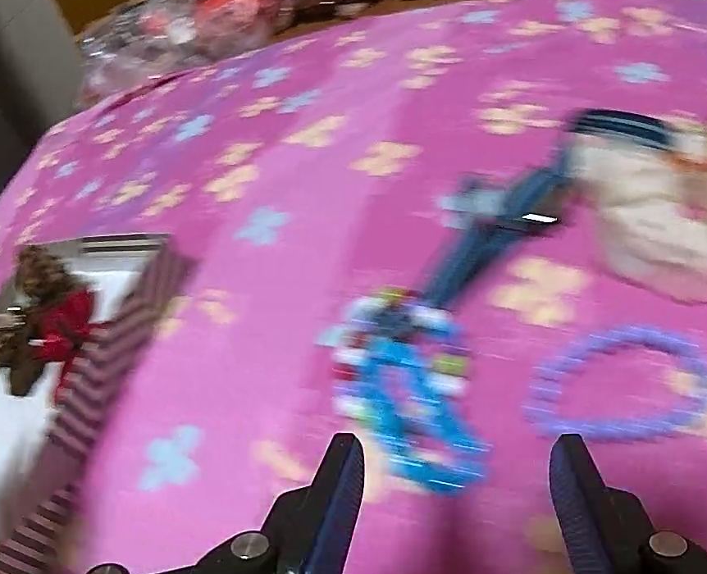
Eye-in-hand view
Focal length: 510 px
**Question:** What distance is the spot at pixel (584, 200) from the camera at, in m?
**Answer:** That's 0.251 meters.

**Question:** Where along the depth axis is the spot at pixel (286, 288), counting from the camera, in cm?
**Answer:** About 28.8 centimeters.

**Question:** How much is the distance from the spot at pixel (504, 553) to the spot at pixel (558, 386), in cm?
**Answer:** Estimated: 7.1 centimeters.

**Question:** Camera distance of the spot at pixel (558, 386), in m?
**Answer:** 0.188 meters, roughly.

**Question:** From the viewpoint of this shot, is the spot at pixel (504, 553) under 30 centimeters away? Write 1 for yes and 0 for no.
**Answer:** 1

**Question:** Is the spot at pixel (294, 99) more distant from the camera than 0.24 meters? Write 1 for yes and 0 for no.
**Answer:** 1

